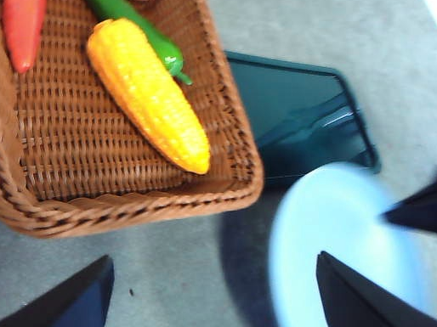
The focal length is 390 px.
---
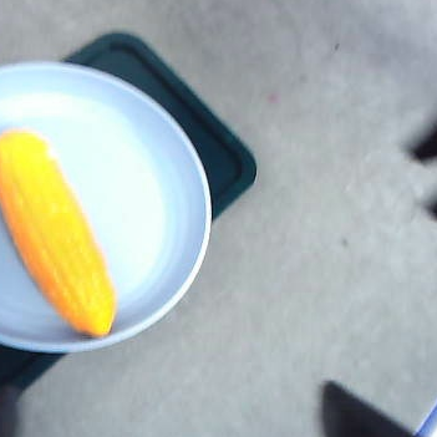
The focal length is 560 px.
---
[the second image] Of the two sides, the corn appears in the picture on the left.
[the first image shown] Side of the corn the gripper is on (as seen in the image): right
